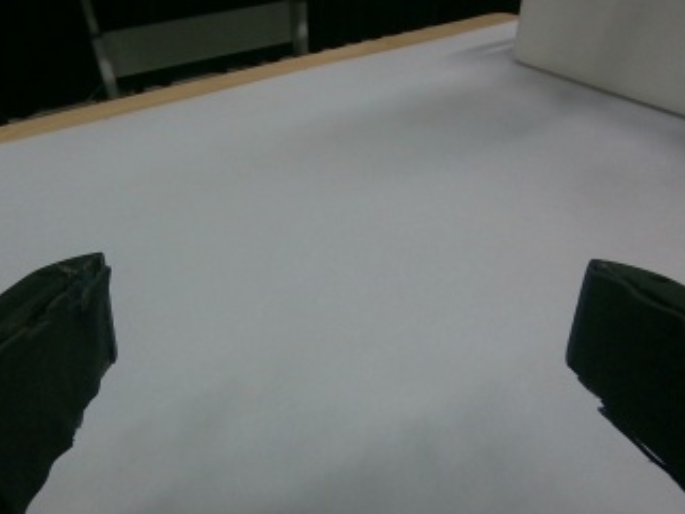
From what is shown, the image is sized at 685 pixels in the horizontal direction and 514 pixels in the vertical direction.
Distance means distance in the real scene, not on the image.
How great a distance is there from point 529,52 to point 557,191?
22.4 centimetres

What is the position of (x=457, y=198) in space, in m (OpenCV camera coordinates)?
(0.068, -0.036, 0.289)

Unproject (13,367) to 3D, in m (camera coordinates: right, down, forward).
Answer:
(-0.044, 0.015, 0.057)

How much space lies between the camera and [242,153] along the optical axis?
1.077 feet

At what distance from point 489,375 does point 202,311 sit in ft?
0.413

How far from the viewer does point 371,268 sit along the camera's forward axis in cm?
23.6

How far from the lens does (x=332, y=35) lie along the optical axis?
229.7 centimetres

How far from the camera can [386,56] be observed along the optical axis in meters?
0.492

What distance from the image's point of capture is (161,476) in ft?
0.497

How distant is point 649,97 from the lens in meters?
0.387

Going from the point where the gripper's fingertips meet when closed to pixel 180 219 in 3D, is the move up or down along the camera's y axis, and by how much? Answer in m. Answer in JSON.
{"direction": "up", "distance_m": 0.029}

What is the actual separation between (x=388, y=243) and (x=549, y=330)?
87 mm

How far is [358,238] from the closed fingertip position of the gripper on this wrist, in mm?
144

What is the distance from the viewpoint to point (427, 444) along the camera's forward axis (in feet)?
0.547

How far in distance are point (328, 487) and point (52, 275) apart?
0.116 m

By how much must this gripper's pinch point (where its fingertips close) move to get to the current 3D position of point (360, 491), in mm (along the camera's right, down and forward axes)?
(7, 70, 40)

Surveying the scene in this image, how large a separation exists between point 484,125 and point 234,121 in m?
0.196

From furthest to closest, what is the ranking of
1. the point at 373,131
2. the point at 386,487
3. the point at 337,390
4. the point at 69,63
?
the point at 69,63 → the point at 373,131 → the point at 337,390 → the point at 386,487

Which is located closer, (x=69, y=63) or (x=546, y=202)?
(x=546, y=202)

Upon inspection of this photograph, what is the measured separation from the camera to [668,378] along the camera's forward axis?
0.076m

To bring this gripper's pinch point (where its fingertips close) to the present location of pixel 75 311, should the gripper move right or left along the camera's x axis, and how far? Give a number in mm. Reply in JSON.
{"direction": "left", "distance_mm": 43}

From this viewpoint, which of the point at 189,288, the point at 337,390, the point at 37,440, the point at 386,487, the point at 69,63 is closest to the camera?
the point at 37,440

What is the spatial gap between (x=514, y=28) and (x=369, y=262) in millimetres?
472

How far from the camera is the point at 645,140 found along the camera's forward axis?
1.149 feet

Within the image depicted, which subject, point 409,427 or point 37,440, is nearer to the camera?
point 37,440

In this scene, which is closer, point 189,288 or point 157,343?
point 157,343

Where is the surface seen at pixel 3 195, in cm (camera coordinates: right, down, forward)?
(-22.0, -4.0, 27.9)
